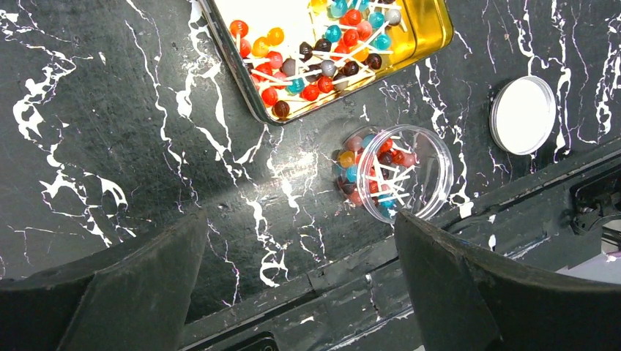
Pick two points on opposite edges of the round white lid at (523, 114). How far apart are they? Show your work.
Physical span ≈ 8.6 cm
Edge pixels: (515, 154), (531, 76)
Apparent span = √((531 − 515)² + (154 − 76)²) = 80 px
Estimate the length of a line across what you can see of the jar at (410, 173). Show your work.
Physical span ≈ 10.1 cm
Edge pixels: (337, 177), (452, 171)
Apparent span = √((452 − 337)² + (177 − 171)²) = 115 px
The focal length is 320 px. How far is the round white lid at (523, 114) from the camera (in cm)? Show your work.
Distance = focal length × physical span ÷ apparent span = 320 × 8.6 ÷ 80 = 34.4 cm
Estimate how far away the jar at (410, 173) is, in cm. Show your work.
Distance = focal length × physical span ÷ apparent span = 320 × 10.1 ÷ 115 = 28.1 cm
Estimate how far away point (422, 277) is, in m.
0.115
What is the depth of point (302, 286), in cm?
31.7
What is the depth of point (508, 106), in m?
0.343
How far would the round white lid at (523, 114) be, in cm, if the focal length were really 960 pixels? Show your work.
Distance = focal length × physical span ÷ apparent span = 960 × 8.6 ÷ 80 = 103.2 cm
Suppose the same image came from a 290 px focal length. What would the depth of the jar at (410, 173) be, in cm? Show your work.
Distance = focal length × physical span ÷ apparent span = 290 × 10.1 ÷ 115 = 25.5 cm
